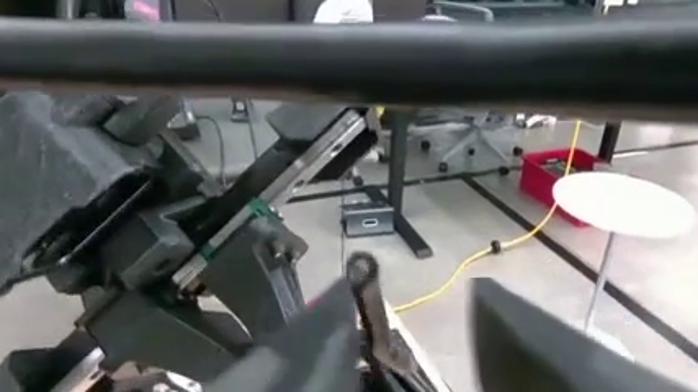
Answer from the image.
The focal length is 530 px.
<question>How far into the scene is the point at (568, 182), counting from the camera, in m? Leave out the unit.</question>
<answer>1.71</answer>
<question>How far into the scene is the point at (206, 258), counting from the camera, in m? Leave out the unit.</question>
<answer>0.18</answer>
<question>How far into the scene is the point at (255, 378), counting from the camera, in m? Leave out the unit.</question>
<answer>0.06</answer>
